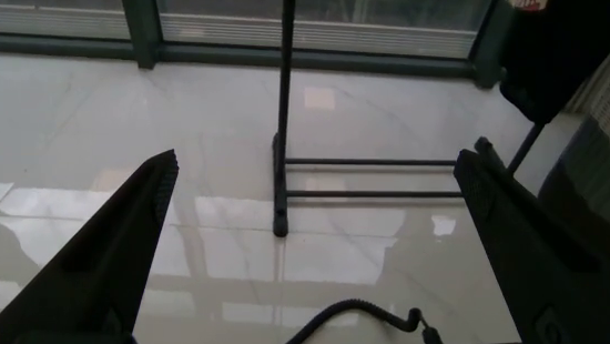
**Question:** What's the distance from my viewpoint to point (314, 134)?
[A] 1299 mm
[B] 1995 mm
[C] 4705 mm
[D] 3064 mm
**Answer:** A

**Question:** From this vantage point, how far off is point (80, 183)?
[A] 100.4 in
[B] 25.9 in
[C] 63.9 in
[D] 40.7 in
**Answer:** D

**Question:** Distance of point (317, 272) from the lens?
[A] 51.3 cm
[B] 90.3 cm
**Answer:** B

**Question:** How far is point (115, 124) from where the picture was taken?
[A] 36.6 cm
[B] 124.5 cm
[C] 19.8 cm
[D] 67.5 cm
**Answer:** B

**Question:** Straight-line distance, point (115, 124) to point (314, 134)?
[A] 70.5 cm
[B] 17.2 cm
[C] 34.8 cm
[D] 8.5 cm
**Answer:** A

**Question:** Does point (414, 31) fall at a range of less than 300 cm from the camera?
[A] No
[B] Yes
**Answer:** B

